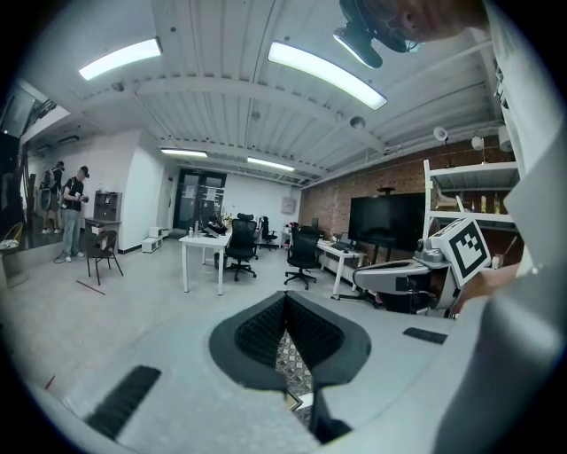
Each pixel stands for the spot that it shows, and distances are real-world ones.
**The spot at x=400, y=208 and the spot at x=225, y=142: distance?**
3.78 m

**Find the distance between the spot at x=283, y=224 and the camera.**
5.42 m

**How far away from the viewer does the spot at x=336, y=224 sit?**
3.24 m

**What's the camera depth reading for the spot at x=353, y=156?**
2.79 m

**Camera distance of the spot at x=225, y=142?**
2.86 m

